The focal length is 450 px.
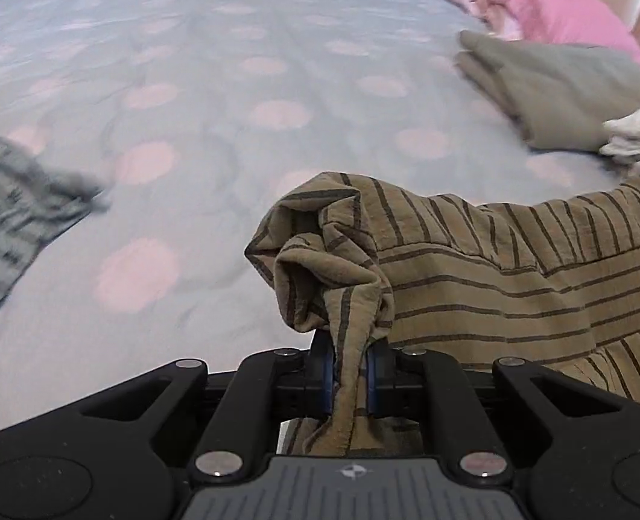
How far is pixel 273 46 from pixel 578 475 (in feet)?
2.383

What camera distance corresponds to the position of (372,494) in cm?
5.6

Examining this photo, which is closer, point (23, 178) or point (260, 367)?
point (260, 367)

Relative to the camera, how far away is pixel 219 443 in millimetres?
68

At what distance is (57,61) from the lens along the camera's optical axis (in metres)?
0.587

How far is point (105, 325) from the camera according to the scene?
31.3 centimetres

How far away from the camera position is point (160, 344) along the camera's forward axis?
0.310m

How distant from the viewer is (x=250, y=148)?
0.475 meters

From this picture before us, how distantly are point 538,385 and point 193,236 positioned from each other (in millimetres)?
338

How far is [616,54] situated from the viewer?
0.691m

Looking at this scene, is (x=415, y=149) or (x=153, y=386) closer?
(x=153, y=386)

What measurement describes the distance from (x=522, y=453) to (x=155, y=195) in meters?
0.401

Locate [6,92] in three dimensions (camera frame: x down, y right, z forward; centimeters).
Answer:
(-23.8, -47.9, 52.1)

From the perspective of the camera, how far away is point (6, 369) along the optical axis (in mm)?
273

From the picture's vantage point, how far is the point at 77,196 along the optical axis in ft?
1.177

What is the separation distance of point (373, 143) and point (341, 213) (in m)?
0.381

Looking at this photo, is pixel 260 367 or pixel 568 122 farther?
pixel 568 122

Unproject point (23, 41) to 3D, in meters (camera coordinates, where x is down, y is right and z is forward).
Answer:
(-0.398, -0.578, 0.644)

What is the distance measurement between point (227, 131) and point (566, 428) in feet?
1.597

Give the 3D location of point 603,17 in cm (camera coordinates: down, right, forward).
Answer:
(-55.1, 65.0, 76.9)

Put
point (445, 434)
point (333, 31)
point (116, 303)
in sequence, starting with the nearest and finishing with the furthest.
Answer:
point (445, 434), point (116, 303), point (333, 31)

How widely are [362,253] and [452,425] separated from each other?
0.085 meters

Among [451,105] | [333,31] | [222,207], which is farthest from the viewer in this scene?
[333,31]
